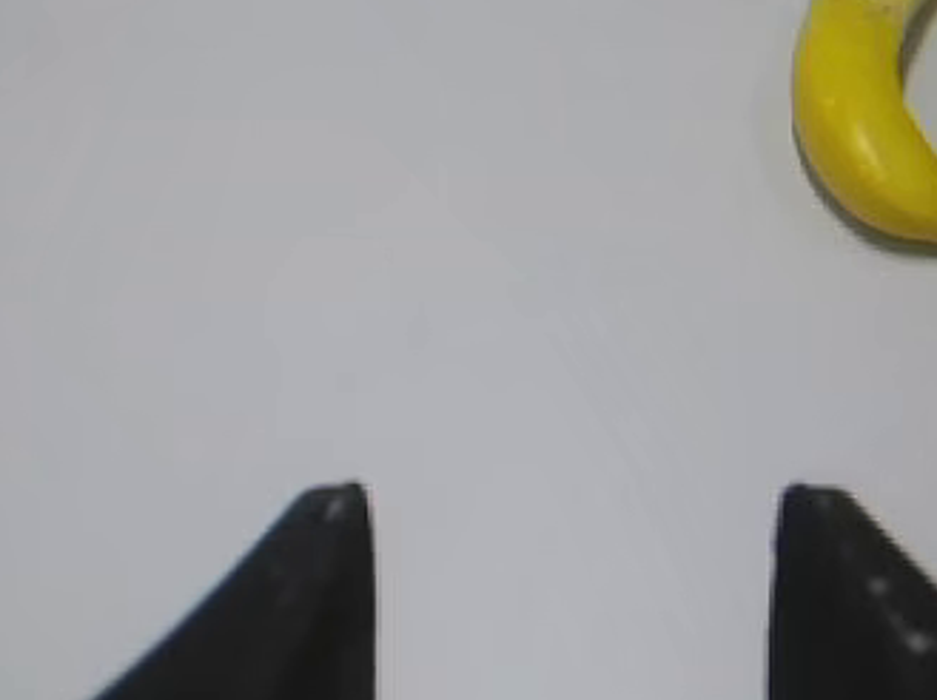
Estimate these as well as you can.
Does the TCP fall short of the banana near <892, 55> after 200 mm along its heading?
Yep
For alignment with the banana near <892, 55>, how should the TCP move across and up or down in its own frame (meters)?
The sideways and vertical offset from the gripper's axis to the banana near <892, 55> is 0.117 m right and 0.048 m down.
